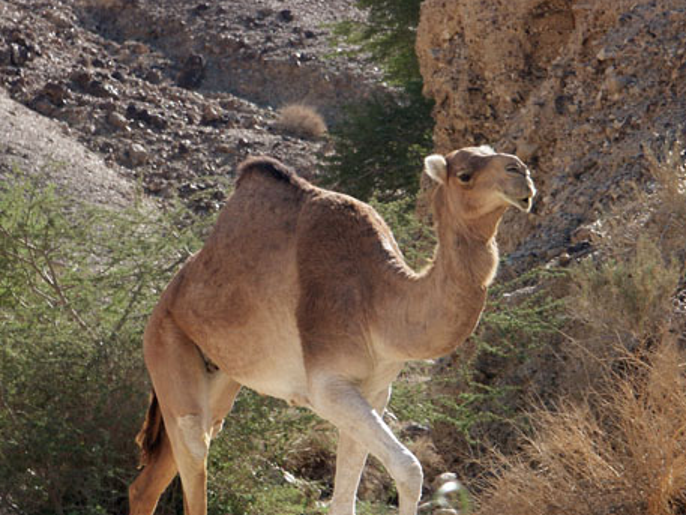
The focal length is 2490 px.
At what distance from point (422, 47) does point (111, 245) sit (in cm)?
1133

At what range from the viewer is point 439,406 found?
23.3 m

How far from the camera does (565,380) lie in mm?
20812

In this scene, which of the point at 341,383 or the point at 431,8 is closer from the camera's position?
the point at 341,383

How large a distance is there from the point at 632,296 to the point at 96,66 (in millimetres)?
48247

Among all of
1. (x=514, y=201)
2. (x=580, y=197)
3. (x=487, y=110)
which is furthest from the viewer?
(x=487, y=110)

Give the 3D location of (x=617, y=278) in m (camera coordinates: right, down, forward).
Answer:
(2.24, 0.17, 20.25)

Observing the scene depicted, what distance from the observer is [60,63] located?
65.7 meters

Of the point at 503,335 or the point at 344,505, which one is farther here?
the point at 503,335

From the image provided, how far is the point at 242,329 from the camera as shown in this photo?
43.0 ft

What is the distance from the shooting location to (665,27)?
26.2m

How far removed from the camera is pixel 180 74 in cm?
6986

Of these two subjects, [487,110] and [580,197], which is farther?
[487,110]

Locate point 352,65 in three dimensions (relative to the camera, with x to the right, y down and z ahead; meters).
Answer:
(0.26, -5.59, 72.39)

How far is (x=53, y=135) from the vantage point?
57003mm

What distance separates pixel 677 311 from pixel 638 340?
40cm

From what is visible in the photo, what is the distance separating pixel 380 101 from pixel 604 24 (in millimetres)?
22233

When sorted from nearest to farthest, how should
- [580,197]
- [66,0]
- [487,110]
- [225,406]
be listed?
[225,406], [580,197], [487,110], [66,0]

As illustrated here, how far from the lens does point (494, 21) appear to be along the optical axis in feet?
99.6

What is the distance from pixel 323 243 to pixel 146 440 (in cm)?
228

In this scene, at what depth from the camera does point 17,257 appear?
22.5 meters

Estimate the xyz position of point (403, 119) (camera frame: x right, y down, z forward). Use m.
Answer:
(1.15, -2.64, 47.54)

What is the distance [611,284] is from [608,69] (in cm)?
684
